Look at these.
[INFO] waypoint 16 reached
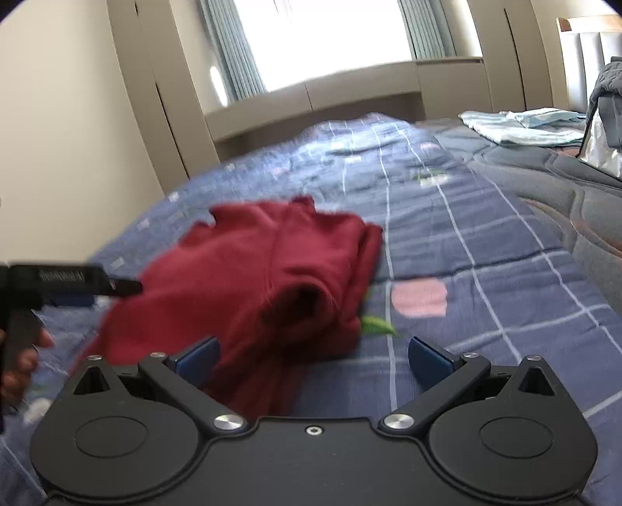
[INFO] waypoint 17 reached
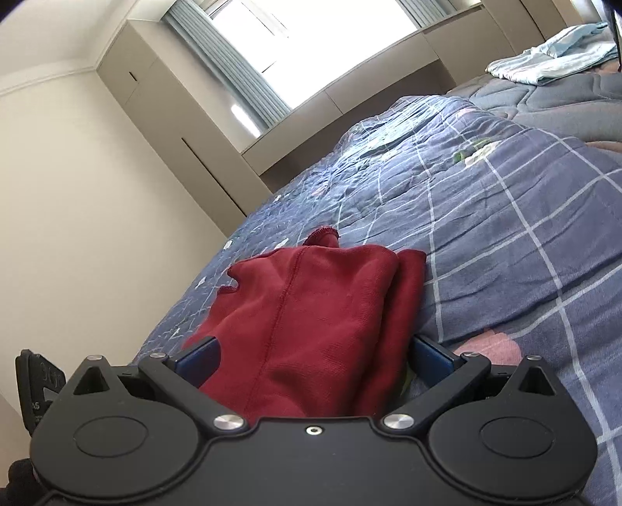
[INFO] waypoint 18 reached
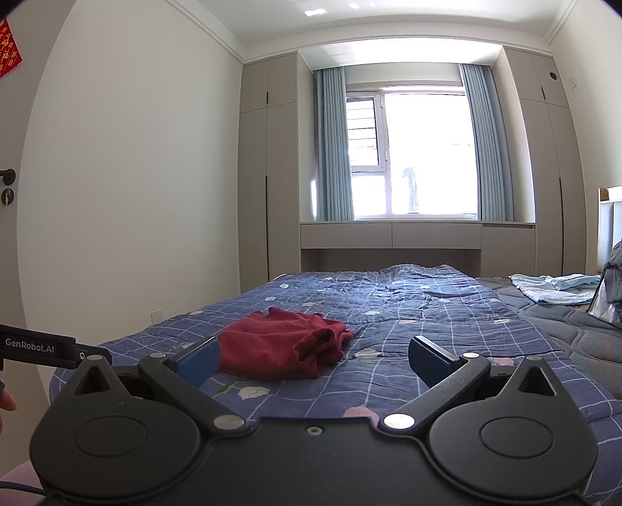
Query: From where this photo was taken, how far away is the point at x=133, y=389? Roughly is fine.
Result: About 3 inches
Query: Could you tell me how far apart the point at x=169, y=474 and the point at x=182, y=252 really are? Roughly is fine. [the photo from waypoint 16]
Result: About 11 inches
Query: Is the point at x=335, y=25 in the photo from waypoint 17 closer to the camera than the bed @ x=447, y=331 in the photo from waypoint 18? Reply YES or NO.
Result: NO
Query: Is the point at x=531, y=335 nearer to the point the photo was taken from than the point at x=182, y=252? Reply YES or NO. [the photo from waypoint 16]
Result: YES
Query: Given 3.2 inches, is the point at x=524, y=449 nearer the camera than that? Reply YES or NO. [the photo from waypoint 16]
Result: YES
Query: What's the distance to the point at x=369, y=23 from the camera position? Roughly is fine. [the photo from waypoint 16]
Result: About 62 inches
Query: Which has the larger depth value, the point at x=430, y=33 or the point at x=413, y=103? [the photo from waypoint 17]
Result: The point at x=430, y=33
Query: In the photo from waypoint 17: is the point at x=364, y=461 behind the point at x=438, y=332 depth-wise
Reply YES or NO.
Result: NO
